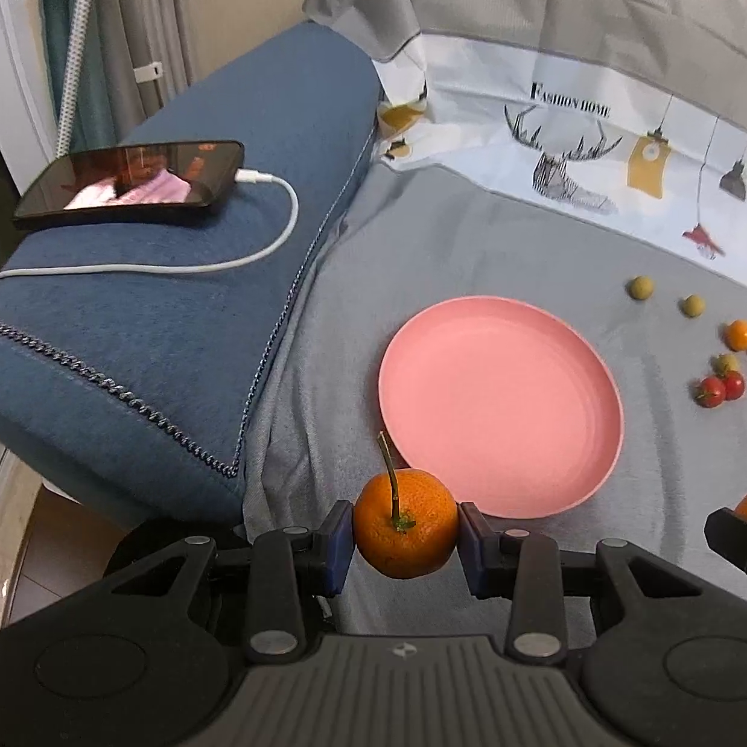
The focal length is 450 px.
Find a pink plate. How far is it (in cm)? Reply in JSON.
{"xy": [501, 405], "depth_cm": 35.7}
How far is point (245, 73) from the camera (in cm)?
34.8
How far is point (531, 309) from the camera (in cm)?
38.9
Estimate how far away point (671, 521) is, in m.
0.32
